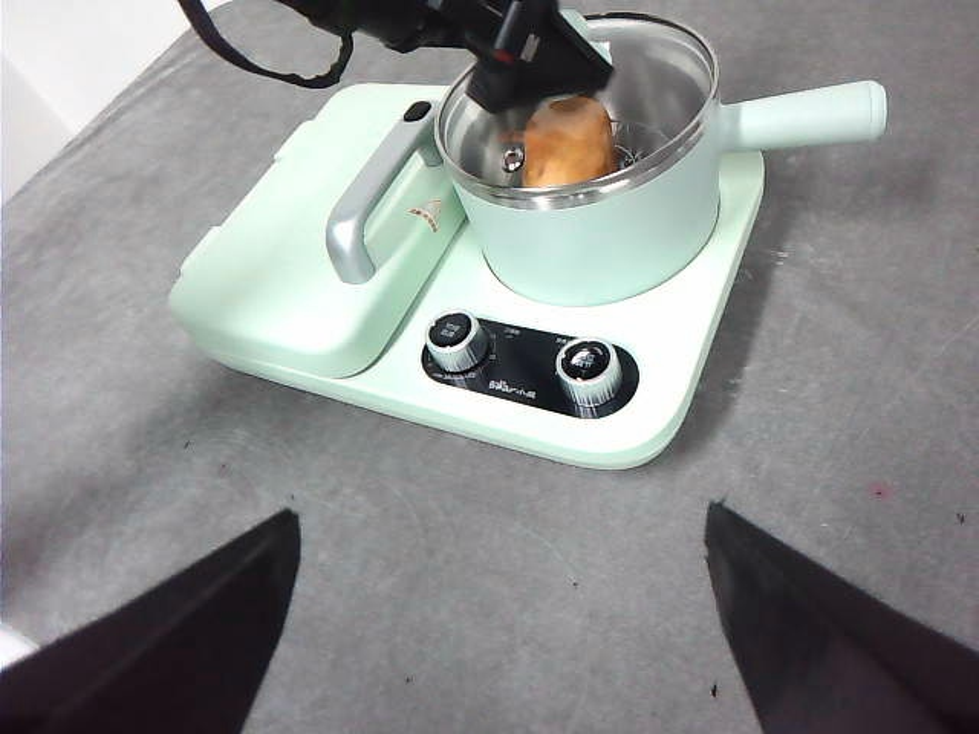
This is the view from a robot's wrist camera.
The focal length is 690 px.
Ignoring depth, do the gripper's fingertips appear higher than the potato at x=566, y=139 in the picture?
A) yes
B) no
B) no

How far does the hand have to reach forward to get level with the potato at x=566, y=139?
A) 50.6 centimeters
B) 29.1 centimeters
B) 29.1 centimeters

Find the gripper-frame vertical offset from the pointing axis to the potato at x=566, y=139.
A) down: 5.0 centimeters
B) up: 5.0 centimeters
B) up: 5.0 centimeters

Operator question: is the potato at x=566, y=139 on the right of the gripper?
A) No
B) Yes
B) Yes

